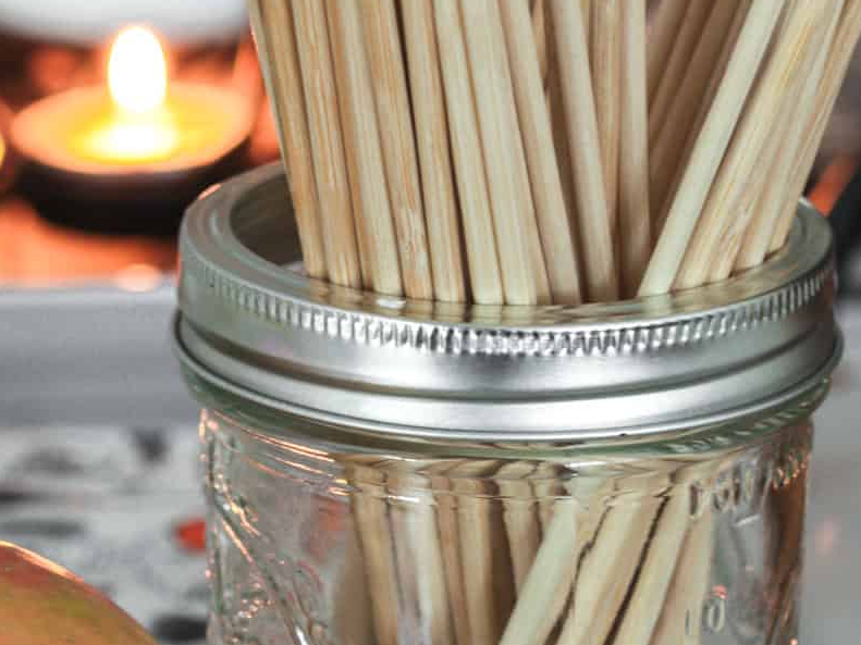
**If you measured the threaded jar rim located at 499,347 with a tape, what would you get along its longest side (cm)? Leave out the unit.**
6.7

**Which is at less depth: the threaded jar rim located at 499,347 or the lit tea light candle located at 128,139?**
threaded jar rim

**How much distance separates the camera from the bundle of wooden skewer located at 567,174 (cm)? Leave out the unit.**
39.6

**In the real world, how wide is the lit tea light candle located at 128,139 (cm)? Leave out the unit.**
3.9

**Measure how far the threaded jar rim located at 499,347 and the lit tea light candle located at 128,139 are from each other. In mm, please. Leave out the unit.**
248

